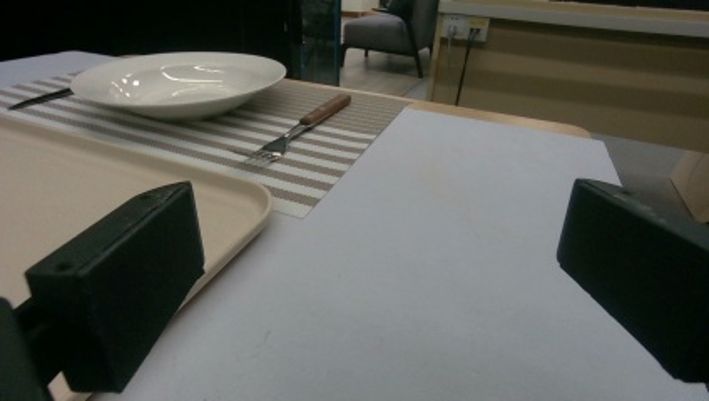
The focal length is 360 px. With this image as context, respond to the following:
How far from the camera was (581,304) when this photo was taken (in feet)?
0.61

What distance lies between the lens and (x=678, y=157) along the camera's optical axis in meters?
2.04

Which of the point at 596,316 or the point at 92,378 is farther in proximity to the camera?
the point at 596,316

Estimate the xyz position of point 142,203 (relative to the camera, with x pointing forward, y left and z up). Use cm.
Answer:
(7.3, 4.2, -0.1)

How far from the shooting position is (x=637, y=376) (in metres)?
0.15

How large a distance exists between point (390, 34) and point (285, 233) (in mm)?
3240

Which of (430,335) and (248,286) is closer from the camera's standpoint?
(430,335)

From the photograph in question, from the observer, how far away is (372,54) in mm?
4073

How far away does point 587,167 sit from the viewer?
1.046ft

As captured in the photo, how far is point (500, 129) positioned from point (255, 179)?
26.4 cm

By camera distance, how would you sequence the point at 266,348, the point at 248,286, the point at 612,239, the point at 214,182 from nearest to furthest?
the point at 612,239
the point at 266,348
the point at 248,286
the point at 214,182

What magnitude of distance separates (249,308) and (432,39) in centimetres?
356.1

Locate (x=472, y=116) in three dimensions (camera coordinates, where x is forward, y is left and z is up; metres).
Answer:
(0.469, -0.153, 0.109)

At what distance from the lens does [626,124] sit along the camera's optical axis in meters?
1.35

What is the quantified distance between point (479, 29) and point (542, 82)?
0.32 m

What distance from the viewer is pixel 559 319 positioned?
17.7 cm

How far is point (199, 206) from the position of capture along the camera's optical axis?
0.24m

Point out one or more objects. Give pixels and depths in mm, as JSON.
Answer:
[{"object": "white bowl-like plate", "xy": [178, 81], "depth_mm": 449}, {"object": "empty beige tray", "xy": [76, 192], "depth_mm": 250}, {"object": "wooden-handled fork", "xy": [301, 127], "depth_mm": 365}]
